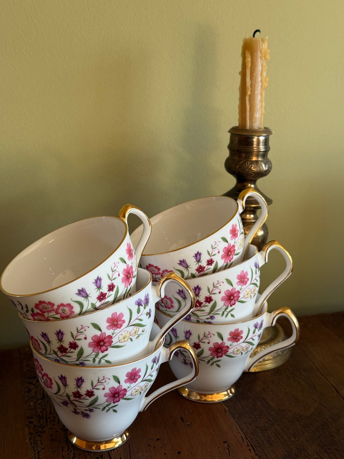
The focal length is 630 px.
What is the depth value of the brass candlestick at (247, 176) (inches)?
about 18.6 inches
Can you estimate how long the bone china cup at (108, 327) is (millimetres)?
about 99 millimetres
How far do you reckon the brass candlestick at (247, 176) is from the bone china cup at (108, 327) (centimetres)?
about 16.8 centimetres
